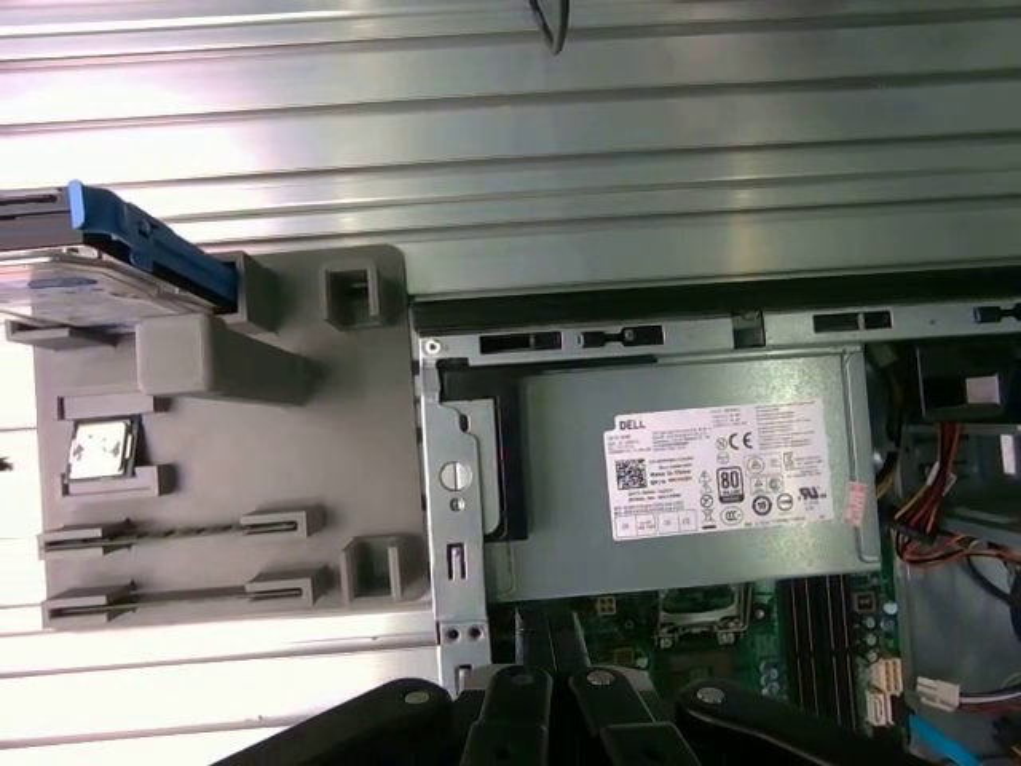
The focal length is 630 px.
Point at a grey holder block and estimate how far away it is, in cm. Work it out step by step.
Location: (189, 355)
Edges: (221, 398), (225, 325)
Size in the image = sqrt((225 - 221)**2 + (398 - 325)**2) = 73 px
Actual size ~ 2.8 cm
Distance = focal length * actual size / size in the image = 630 * 2.8 / 73 = 24.2 cm
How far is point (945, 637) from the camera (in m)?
0.372
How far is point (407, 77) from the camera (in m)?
0.383
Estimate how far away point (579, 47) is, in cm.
38.7
